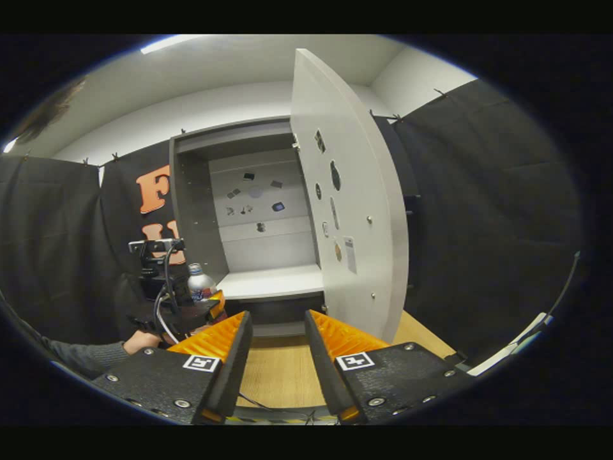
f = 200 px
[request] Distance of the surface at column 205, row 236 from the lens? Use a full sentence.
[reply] The depth of the surface at column 205, row 236 is 656 mm.
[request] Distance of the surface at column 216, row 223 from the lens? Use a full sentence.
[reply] The depth of the surface at column 216, row 223 is 796 mm.
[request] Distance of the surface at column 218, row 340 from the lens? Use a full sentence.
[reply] The depth of the surface at column 218, row 340 is 89 mm.
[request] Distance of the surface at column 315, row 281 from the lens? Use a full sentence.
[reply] The depth of the surface at column 315, row 281 is 648 mm.
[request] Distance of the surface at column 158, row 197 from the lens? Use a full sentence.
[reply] The depth of the surface at column 158, row 197 is 870 mm.
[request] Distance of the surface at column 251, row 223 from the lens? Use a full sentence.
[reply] The depth of the surface at column 251, row 223 is 854 mm.
